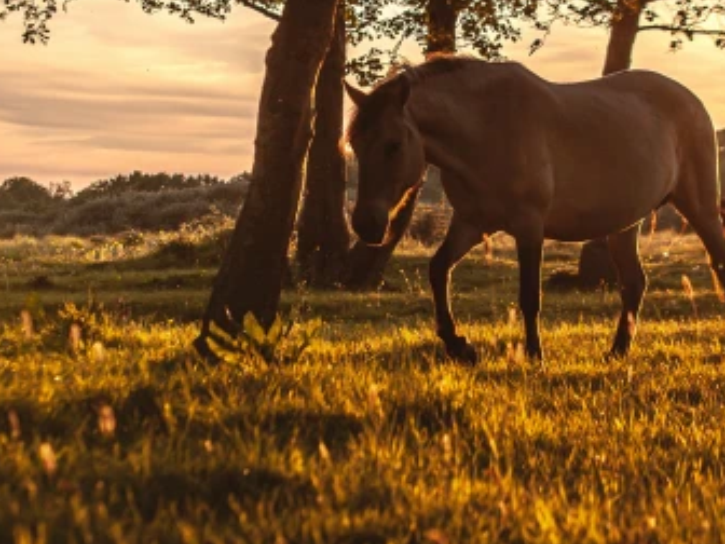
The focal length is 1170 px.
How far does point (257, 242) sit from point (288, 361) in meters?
1.69

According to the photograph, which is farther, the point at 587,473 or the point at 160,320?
the point at 160,320

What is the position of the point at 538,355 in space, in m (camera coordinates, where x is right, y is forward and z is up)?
(1.52, 10.21, -0.71)

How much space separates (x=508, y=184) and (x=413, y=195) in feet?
2.90

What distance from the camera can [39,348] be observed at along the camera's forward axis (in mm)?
9079

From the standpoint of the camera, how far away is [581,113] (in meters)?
11.9

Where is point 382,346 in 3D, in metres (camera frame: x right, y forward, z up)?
(0.19, 10.84, -0.68)

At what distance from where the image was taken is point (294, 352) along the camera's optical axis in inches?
329

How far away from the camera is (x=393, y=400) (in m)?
6.63

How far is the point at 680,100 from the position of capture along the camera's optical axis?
13759mm

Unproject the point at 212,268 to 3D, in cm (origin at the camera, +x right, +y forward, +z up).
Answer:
(-325, 2525, 8)

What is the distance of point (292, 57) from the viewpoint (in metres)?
9.60

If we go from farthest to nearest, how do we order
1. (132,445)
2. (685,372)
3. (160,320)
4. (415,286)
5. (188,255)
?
(188,255) → (415,286) → (160,320) → (685,372) → (132,445)

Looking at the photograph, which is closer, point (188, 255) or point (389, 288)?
point (389, 288)

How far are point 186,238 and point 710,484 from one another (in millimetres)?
26388

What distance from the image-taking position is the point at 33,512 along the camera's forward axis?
13.1ft

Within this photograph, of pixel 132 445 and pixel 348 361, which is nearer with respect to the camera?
pixel 132 445

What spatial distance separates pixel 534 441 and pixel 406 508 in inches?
68.0

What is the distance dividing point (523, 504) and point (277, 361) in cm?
386

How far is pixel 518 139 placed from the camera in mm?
10795

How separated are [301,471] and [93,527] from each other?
39.3 inches

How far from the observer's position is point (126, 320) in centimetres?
1417

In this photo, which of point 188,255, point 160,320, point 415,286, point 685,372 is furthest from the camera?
point 188,255
